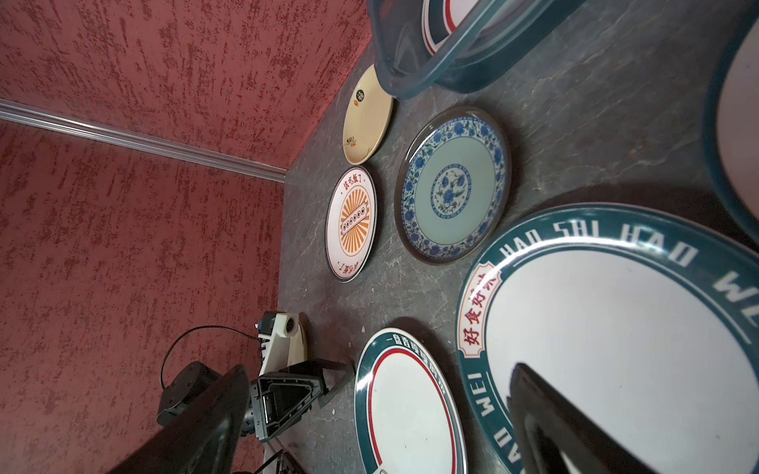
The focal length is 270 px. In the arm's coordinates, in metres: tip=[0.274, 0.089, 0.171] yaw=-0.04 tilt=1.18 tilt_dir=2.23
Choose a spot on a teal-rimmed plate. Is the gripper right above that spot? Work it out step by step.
Teal-rimmed plate: at (612, 295)
Spot straight below the gripper: (571, 354)
Offset right in the image ≈ 0.030 m
Offset up in the image ≈ 0.032 m
Image right, in the arm's axes = (cos(yaw), sin(yaw)) = (cos(-0.04), sin(-0.04)) = (0.999, -0.040)
Image up, in the arm's axes = (-sin(yaw), cos(yaw)) = (0.040, 0.999)
Move = offset right * image right + offset up * image up = 0.030 * (0.999, -0.040) + 0.032 * (0.040, 0.999) = (0.031, 0.031) m
New position = tip + move = (0.274, 0.089) + (0.031, 0.031) = (0.305, 0.120) m
Length of the move = sqrt(0.031^2 + 0.031^2) = 0.044 m
Lined up (within 0.02 m)? 0.044 >= 0.02, so no
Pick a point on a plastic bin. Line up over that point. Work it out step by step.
Plastic bin: at (478, 53)
Spot straight below the gripper: (571, 354)
Offset right in the image ≈ -0.009 m
Offset up in the image ≈ 0.230 m
Image right, in the arm's axes = (cos(yaw), sin(yaw)) = (cos(-0.04), sin(-0.04)) = (0.999, -0.040)
Image up, in the arm's axes = (-sin(yaw), cos(yaw)) = (0.040, 0.999)
Move = offset right * image right + offset up * image up = -0.009 * (0.999, -0.040) + 0.230 * (0.040, 0.999) = (0.000, 0.230) m
New position = tip + move = (0.274, 0.089) + (0.000, 0.230) = (0.274, 0.319) m
Length of the move = sqrt(0.000^2 + 0.230^2) = 0.230 m
Already lined up (within 0.02 m)? 0.230 >= 0.02, so no
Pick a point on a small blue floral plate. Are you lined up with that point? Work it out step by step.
Small blue floral plate: at (454, 176)
Spot straight below the gripper: (571, 354)
Offset right in the image ≈ -0.073 m
Offset up in the image ≈ 0.154 m
Image right, in the arm's axes = (cos(yaw), sin(yaw)) = (cos(-0.04), sin(-0.04)) = (0.999, -0.040)
Image up, in the arm's axes = (-sin(yaw), cos(yaw)) = (0.040, 0.999)
Move = offset right * image right + offset up * image up = -0.073 * (0.999, -0.040) + 0.154 * (0.040, 0.999) = (-0.067, 0.157) m
New position = tip + move = (0.274, 0.089) + (-0.067, 0.157) = (0.207, 0.246) m
Length of the move = sqrt((-0.067)^2 + 0.157^2) = 0.171 m
Lined up (within 0.02 m)? 0.171 >= 0.02, so no
